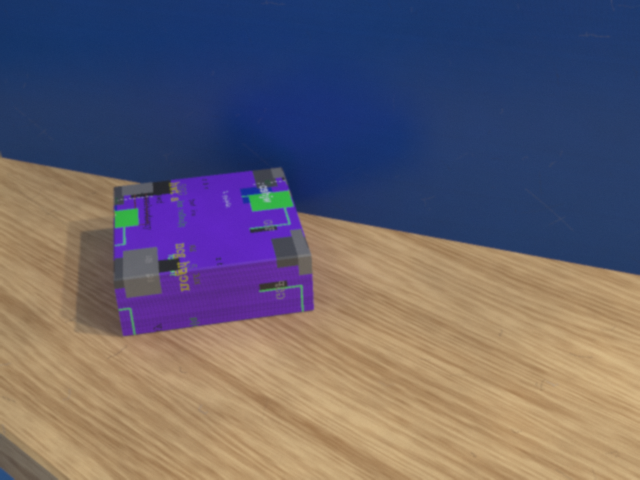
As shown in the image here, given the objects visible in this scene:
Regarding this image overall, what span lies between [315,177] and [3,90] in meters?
0.206

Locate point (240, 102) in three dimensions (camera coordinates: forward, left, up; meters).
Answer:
(0.495, 0.043, 0.074)

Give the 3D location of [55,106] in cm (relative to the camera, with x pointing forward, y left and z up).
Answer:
(54.9, 15.7, 7.9)

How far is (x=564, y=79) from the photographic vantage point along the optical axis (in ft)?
1.376

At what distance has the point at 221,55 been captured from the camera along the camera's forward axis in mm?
485

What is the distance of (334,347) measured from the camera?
413 millimetres

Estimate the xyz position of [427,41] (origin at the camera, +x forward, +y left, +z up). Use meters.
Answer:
(0.436, -0.051, 0.094)

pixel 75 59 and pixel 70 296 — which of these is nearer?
pixel 70 296

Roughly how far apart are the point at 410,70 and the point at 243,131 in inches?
4.15

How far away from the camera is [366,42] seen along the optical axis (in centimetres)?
44.9

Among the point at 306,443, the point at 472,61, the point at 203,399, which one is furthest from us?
the point at 472,61

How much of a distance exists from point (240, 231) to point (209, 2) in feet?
0.404

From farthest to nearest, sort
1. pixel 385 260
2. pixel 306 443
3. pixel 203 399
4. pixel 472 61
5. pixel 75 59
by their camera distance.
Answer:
pixel 75 59
pixel 385 260
pixel 472 61
pixel 203 399
pixel 306 443

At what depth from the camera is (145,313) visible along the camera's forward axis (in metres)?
0.420

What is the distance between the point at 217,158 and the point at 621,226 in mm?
220

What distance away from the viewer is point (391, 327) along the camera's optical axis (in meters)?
0.425

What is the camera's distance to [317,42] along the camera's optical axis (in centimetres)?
45.9

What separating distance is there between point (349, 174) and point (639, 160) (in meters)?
0.147

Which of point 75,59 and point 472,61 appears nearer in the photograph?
point 472,61

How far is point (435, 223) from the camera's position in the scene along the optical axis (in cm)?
48.5

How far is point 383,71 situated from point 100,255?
0.175m

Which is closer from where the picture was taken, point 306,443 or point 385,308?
point 306,443

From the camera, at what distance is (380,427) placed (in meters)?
0.369
